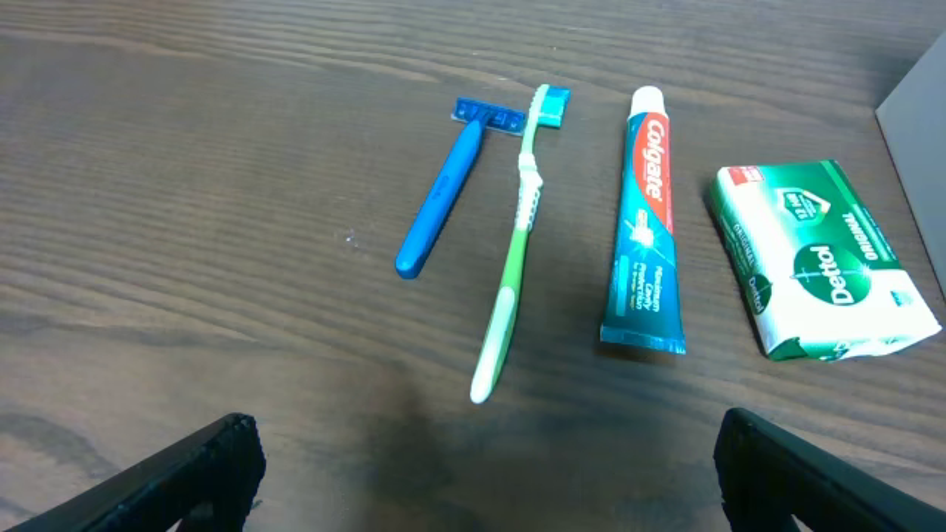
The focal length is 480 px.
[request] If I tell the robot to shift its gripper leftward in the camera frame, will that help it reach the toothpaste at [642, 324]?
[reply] No.
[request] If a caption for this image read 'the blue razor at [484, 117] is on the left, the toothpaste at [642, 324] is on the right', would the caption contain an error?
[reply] No.
